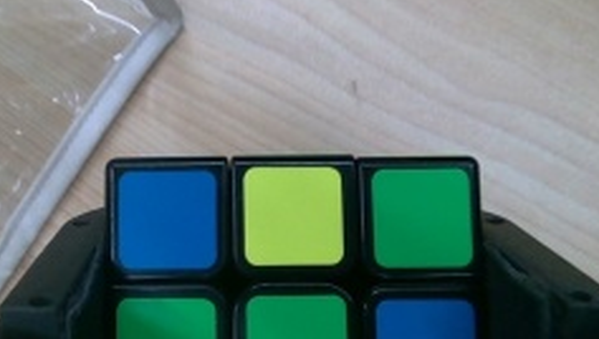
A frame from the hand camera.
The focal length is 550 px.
Estimate, in the real 3D scene, the distance from the spot at (89, 337) to the spot at (590, 203). I need it in metres. Reply in plain English. Around 0.188 m, point to point.
Order the spot at (89, 337) and the spot at (405, 92) by distance to the camera: which is closest? Reply in plain English. The nearer one is the spot at (89, 337).
Estimate how far from the lens the spot at (590, 203) is. I need it in metres. Reply in plain English. It's 0.205 m away.
Depth to the spot at (130, 261), please. I need it in metres. Reply in plain English. 0.079 m.
Distance of the spot at (208, 117) from the lens? I need it in metres. Reply in plain English. Approximately 0.203 m.
Camera-to-spot at (484, 51) range? I need it in metres. Reply in plain English. It's roughly 0.215 m from the lens.
The spot at (185, 69) is how far from the camera? I need it in metres. Reply in plain English. About 0.207 m.
